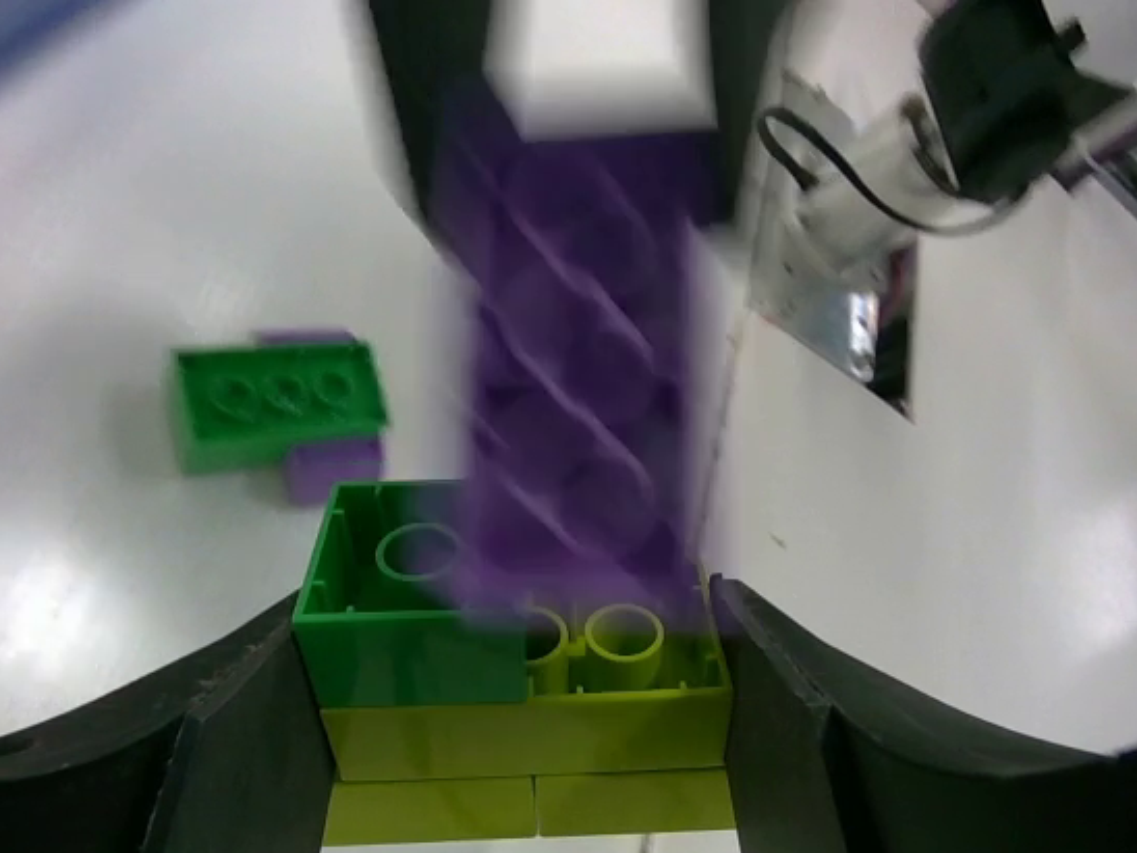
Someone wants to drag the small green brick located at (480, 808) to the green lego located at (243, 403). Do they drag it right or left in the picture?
left
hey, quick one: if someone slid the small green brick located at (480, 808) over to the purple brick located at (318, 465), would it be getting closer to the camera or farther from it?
farther
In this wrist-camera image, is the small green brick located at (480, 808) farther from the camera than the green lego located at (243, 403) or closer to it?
closer
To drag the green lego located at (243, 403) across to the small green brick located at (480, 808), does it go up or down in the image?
down
